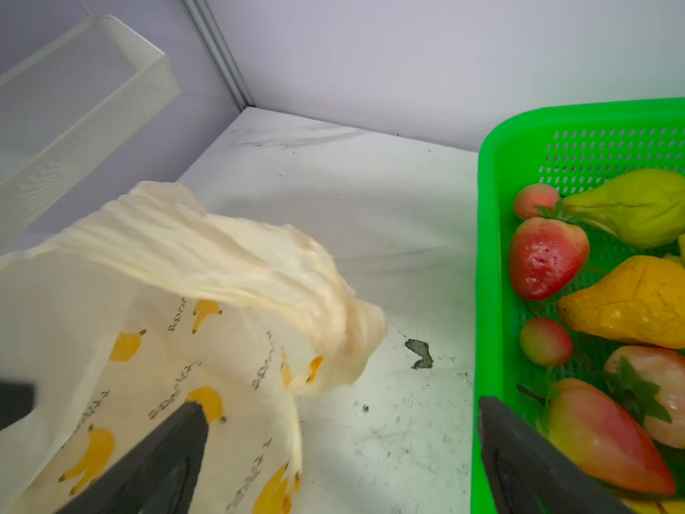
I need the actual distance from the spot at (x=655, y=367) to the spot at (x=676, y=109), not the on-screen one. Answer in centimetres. 20.4 cm
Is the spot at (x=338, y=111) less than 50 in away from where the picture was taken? yes
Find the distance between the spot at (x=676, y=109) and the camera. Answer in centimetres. 24.6 cm
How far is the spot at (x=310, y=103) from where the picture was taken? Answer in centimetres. 53.8 cm
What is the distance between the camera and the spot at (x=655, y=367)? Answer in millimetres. 203 mm
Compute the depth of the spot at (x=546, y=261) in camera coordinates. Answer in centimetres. 26.2 cm
